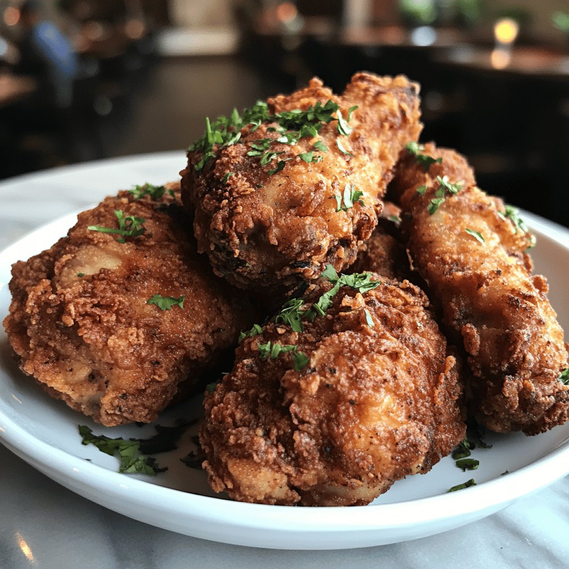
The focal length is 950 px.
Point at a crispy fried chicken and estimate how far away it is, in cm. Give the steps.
Pixel: (299, 179)
Endpoints: (199, 250), (417, 85)
Apparent span = sqrt((417 - 199)**2 + (250 - 85)**2) = 273 px
True span ~ 9.1 cm
Depth = focal length * true span / apparent span = 950 * 9.1 / 273 = 31.7 cm
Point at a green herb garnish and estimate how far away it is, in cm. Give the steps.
Pixel: (123, 451)
Endpoints: (78, 426), (163, 472)
Apparent span = sqrt((163 - 78)**2 + (472 - 426)**2) = 97 px
True span ~ 3.1 cm
Depth = focal length * true span / apparent span = 950 * 3.1 / 97 = 30.4 cm
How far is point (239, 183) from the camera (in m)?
0.31
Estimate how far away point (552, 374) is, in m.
0.30
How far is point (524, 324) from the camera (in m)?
0.30
